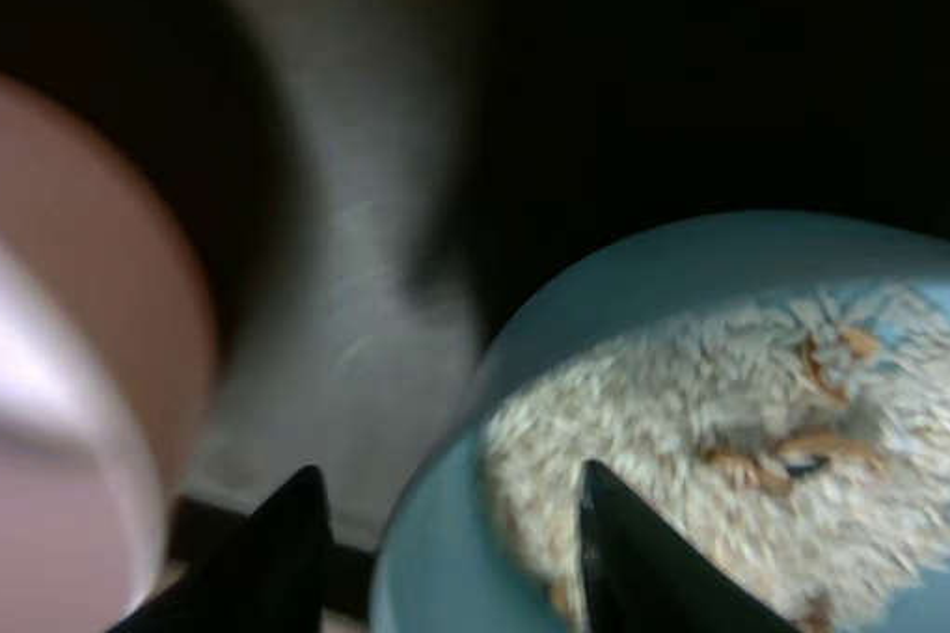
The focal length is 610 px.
Operator: How distant is the blue bowl near (705, 261) from the gripper fingertips?
Robot: The blue bowl near (705, 261) lies roughly 2.2 inches from the fingertips.
